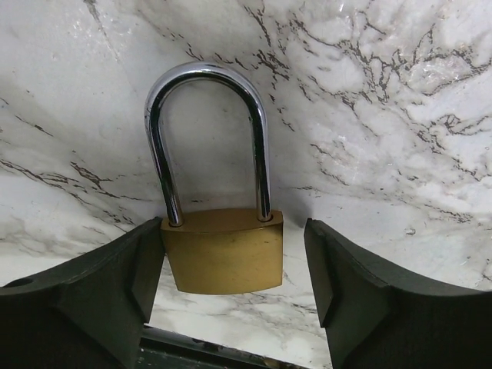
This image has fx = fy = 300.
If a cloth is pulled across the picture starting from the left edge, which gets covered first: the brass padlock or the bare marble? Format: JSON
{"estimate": "the brass padlock"}
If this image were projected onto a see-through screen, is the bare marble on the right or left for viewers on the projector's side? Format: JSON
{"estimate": "right"}
